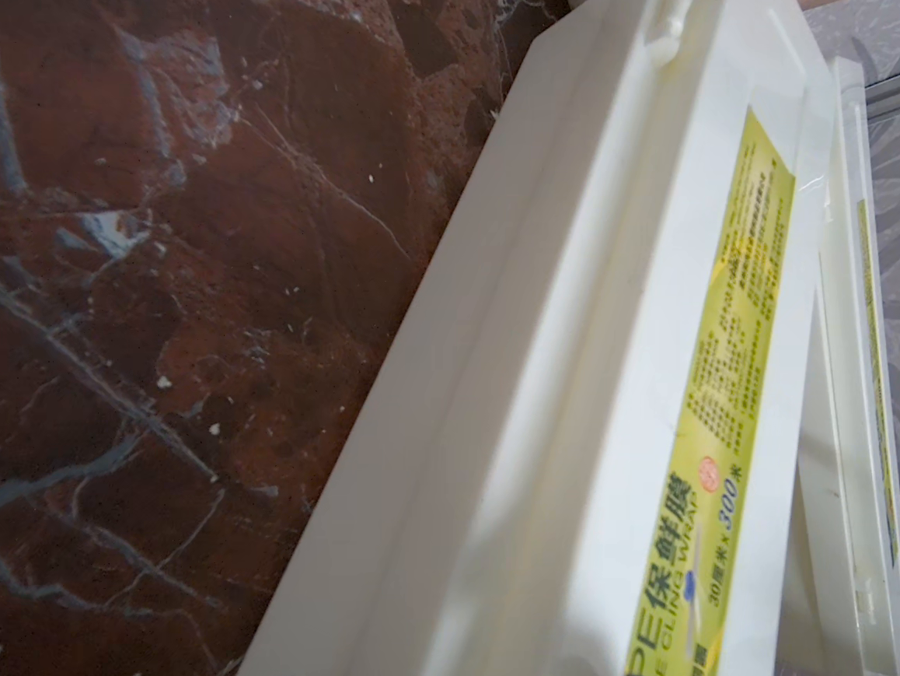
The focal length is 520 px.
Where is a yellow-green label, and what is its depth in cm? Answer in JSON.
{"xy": [868, 269], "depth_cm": 27.6}
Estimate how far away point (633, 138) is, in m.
0.128
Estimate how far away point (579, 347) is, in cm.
10.9
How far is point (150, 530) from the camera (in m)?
0.120
